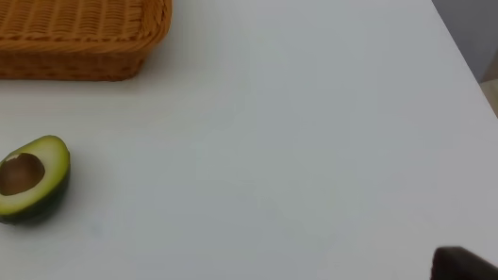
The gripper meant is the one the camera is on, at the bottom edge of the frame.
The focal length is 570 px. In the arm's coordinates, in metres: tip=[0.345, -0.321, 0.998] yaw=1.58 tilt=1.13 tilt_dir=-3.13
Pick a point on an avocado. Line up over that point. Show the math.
Avocado: pixel (27, 179)
Going straight down, the gripper lands: below the picture
Error right in the picture ≈ -0.120 m
Error up in the picture ≈ 0.207 m
Picture right, in the arm's axes = (cos(yaw), sin(yaw)) = (cos(1.58), sin(1.58)) = (-0.009, 1.000)
Picture up, in the arm's axes = (-sin(yaw), cos(yaw)) = (-1.000, -0.009)
Move = error right × picture right + error up × picture up = -0.120 × (-0.009, 1.000) + 0.207 × (-1.000, -0.009) = (-0.206, -0.122) m
Goal = tip + move = (0.345, -0.321) + (-0.206, -0.122) = (0.139, -0.443) m
Length of the move = √((-0.206)² + (-0.122)²) = 0.239 m
Lined up before the move (within 0.02 m)? 0.239 ≥ 0.02, so no
